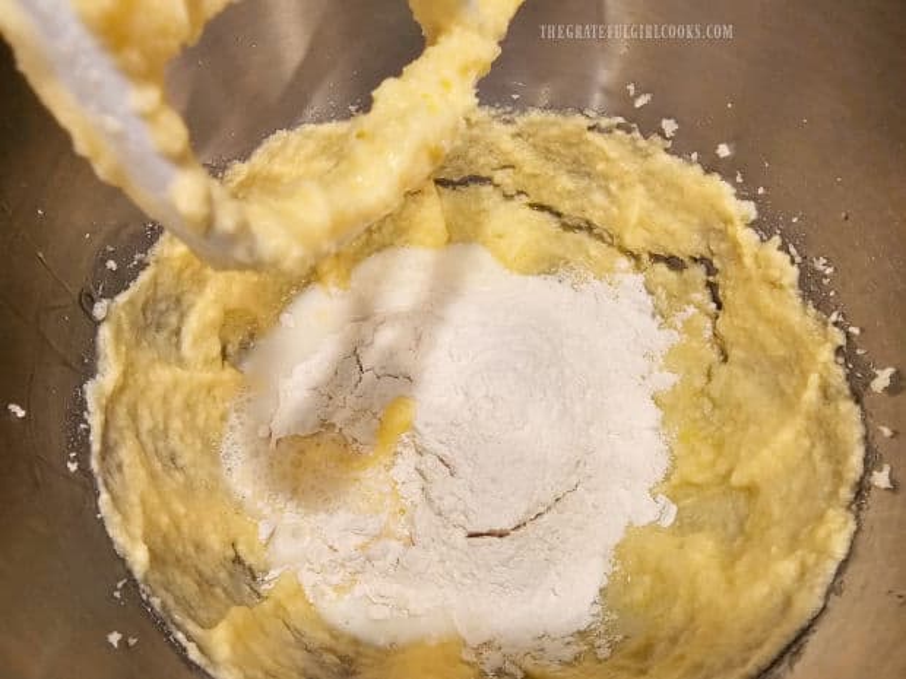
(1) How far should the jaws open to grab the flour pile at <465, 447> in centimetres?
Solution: Approximately 10.5 centimeters
